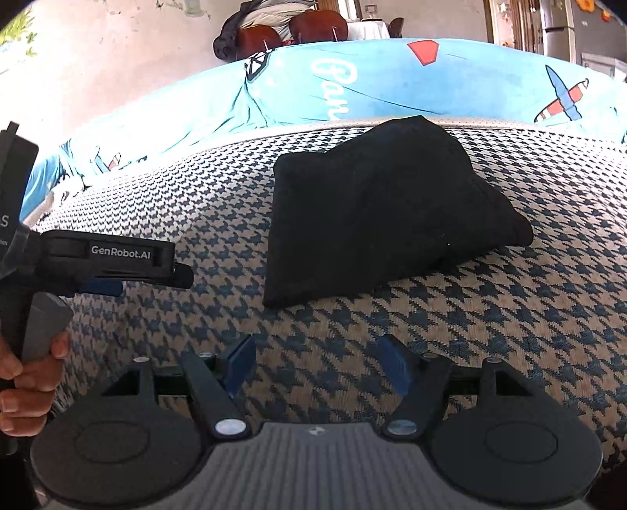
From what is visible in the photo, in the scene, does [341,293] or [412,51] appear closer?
[341,293]

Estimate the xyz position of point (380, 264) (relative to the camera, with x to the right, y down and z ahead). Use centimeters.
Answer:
(4.3, -0.5, 19.1)

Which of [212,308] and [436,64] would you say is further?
[436,64]

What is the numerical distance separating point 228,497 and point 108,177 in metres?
0.849

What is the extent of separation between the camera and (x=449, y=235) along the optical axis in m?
0.178

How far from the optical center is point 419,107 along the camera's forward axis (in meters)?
0.449

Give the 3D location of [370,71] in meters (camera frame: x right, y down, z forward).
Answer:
(0.099, -0.367, 0.438)

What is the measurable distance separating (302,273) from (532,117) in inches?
21.96

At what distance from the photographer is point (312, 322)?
0.185 metres

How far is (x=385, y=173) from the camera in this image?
0.239 metres

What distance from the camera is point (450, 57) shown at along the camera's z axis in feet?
1.278

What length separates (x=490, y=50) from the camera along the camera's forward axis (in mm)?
360

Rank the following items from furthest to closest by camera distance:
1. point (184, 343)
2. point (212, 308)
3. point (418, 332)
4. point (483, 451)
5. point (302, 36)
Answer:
1. point (302, 36)
2. point (212, 308)
3. point (184, 343)
4. point (418, 332)
5. point (483, 451)

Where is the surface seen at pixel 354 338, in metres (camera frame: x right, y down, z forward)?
(0.023, 0.040, 0.171)

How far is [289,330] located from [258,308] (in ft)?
0.111

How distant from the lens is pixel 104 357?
0.191 meters

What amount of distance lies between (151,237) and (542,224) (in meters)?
0.446

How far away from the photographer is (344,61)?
17.23 inches

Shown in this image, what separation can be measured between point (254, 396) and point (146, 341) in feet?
0.358

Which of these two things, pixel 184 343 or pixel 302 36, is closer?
pixel 184 343

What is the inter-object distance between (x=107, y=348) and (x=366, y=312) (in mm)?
216

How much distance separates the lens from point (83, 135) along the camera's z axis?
1.991 ft

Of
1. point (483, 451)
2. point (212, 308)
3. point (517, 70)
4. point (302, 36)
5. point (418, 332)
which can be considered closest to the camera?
point (483, 451)
